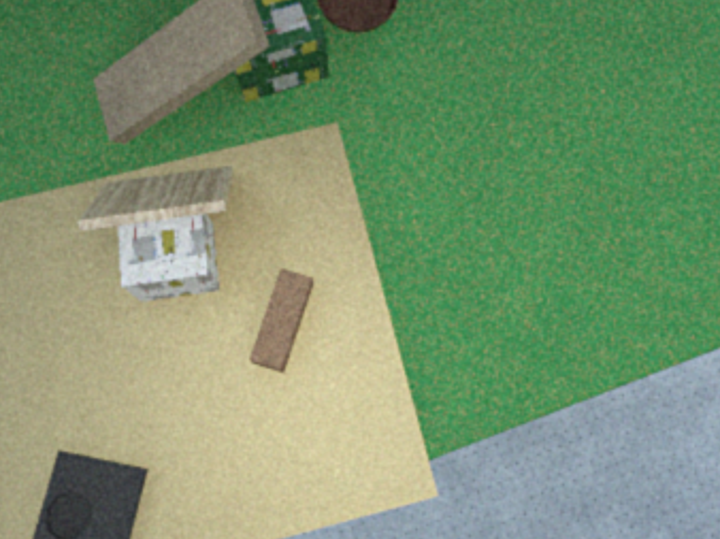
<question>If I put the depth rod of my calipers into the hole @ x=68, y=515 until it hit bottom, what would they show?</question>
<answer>0.010 m</answer>
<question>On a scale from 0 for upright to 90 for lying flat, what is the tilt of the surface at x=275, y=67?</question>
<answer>0 degrees</answer>
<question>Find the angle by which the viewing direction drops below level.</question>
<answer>77 degrees</answer>
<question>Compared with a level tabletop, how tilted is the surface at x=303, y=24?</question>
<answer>0 degrees</answer>
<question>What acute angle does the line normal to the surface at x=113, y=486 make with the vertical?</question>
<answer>0 degrees</answer>
